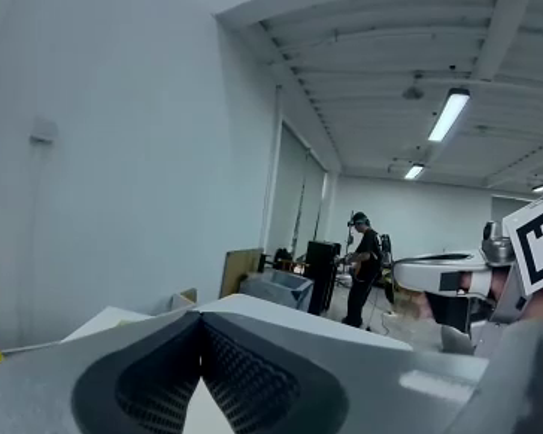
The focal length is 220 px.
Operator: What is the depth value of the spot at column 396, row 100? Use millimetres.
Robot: 2586 mm
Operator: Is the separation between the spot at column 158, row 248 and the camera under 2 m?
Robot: Yes
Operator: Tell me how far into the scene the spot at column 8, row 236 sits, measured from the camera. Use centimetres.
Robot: 41.6 cm
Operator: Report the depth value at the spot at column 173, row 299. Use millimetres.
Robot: 1209 mm
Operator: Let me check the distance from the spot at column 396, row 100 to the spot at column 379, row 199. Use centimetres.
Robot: 244.6 cm
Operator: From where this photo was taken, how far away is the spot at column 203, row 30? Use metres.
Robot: 1.137 m
